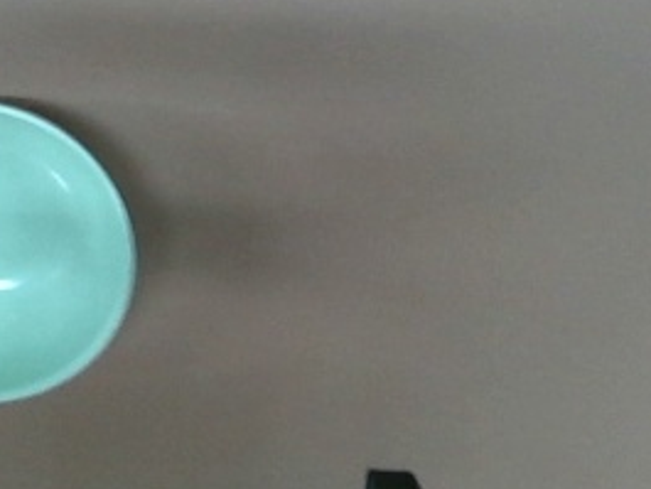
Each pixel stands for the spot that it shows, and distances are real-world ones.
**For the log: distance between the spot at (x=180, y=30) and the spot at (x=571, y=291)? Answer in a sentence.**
The spot at (x=571, y=291) lies at a distance from the spot at (x=180, y=30) of about 22.6 centimetres.

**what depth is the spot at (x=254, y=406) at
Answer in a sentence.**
The range from the camera to the spot at (x=254, y=406) is 48.7 centimetres.

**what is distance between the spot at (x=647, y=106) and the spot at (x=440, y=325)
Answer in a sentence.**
A straight line from the spot at (x=647, y=106) to the spot at (x=440, y=325) would be 13.9 centimetres long.

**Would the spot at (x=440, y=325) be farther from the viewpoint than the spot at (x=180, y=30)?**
Yes

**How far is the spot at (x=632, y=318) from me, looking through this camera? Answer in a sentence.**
From the lens, the spot at (x=632, y=318) is about 49.9 centimetres away.

